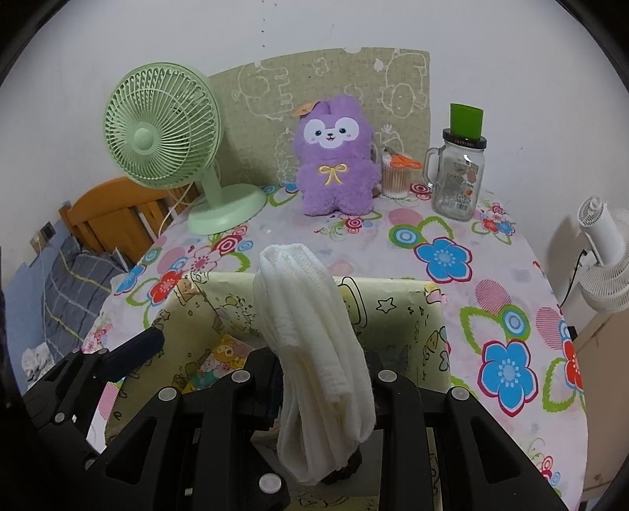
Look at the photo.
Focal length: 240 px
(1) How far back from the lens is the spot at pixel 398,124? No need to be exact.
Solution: approximately 38 centimetres
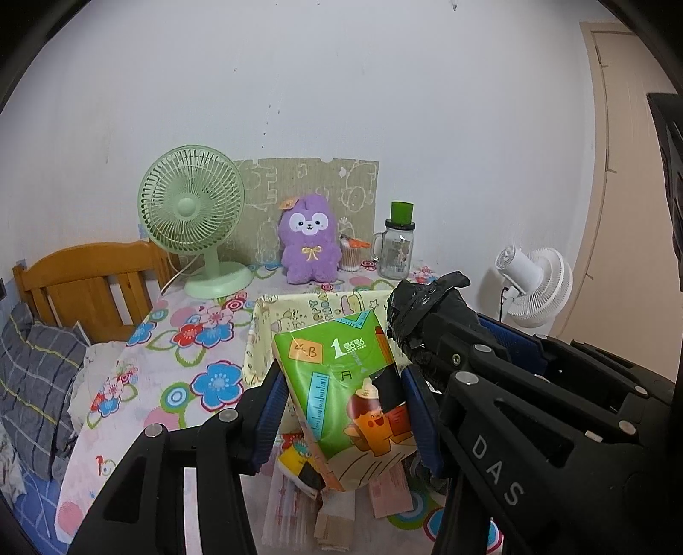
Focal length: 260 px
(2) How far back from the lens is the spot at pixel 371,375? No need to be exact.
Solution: approximately 11 centimetres
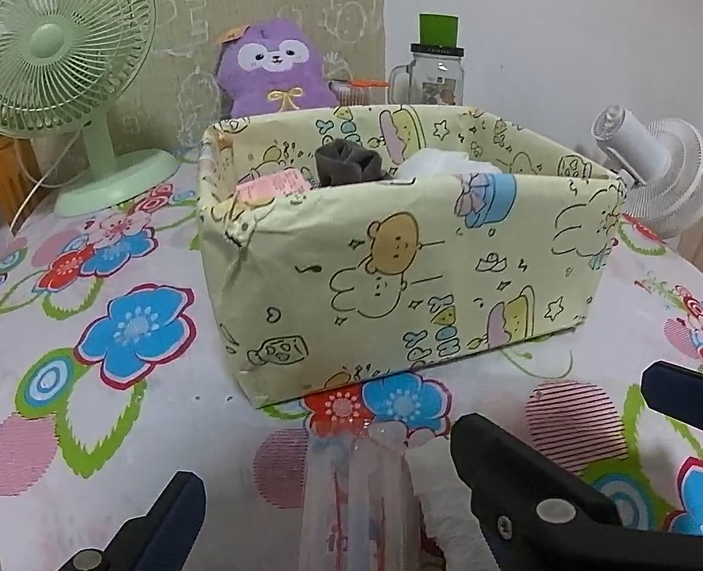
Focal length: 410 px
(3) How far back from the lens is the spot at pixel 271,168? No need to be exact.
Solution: approximately 26 centimetres
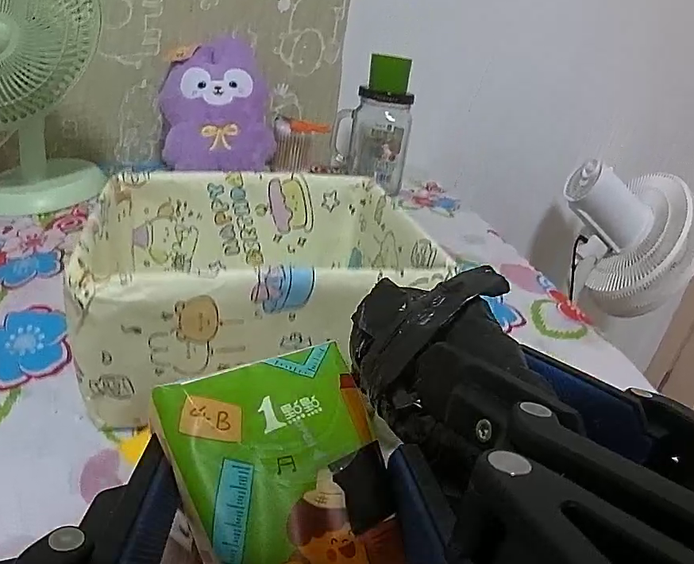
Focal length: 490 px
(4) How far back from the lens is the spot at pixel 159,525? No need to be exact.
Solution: approximately 8 centimetres
